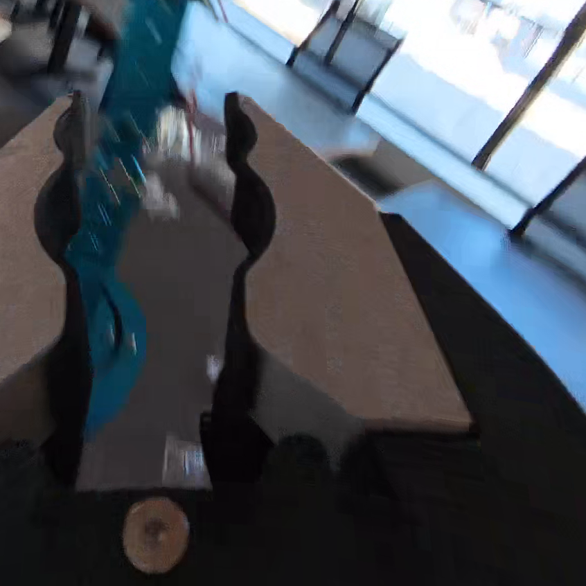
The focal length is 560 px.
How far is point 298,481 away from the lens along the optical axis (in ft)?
0.212

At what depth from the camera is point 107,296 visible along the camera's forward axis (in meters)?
0.353

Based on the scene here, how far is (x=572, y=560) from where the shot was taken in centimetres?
6.7

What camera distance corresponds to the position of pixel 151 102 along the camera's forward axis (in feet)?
0.684

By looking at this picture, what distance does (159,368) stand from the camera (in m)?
0.438

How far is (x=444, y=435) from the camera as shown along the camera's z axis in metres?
0.074

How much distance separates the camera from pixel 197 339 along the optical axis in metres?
0.478

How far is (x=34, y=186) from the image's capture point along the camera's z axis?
90 millimetres

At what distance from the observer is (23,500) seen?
0.055 meters
